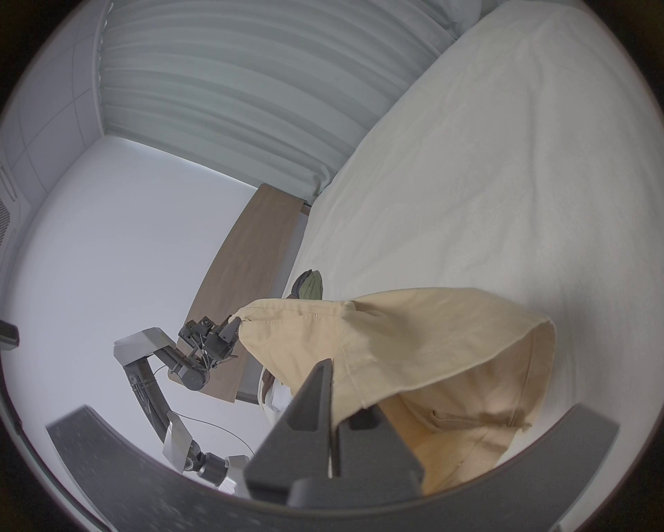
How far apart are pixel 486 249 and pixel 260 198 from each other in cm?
143.2

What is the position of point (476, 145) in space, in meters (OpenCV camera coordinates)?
(0.239, -0.199, 0.207)

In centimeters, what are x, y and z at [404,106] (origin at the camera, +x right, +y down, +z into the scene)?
(31.1, -68.1, 57.2)

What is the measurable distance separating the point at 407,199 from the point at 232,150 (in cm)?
136.3

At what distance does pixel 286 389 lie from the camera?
17.23 inches

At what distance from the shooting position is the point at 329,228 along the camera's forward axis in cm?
75.3

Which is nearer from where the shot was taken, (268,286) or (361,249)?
(361,249)

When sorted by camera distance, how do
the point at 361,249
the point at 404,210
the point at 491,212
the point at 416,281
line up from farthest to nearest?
the point at 361,249 > the point at 404,210 > the point at 416,281 > the point at 491,212

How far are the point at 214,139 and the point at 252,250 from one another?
90.6 centimetres

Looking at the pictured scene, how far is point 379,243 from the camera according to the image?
379 millimetres

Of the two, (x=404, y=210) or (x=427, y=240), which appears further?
(x=404, y=210)

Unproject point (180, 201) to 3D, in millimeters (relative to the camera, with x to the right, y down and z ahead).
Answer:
(-1120, -486, 1041)

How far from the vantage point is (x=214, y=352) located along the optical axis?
30.8 centimetres

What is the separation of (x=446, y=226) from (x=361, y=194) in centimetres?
40.6

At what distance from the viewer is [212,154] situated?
1.093 m

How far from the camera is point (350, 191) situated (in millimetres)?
711

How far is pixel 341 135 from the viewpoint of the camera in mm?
961

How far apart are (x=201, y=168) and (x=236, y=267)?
1.007m

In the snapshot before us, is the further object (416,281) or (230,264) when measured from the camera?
(230,264)

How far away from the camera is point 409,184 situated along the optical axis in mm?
353

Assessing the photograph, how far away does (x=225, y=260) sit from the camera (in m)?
1.012

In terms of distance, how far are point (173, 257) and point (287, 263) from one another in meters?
0.768

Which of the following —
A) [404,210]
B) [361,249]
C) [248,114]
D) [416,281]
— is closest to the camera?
[416,281]
